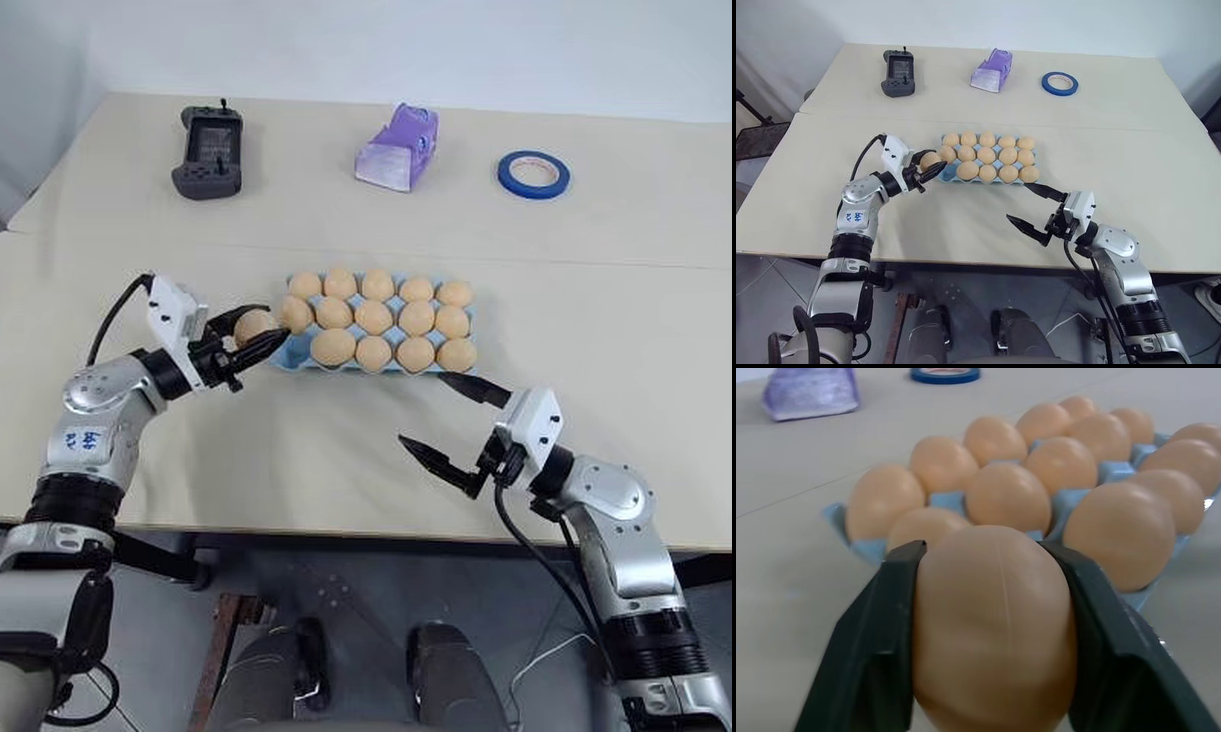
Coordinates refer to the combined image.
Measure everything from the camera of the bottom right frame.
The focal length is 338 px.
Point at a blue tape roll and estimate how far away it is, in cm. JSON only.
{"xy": [944, 371], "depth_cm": 54.2}
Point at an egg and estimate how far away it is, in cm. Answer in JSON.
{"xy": [992, 631], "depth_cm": 6.4}
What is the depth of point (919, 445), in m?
0.198
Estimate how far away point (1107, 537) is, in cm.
13.3
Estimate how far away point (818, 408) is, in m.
0.387
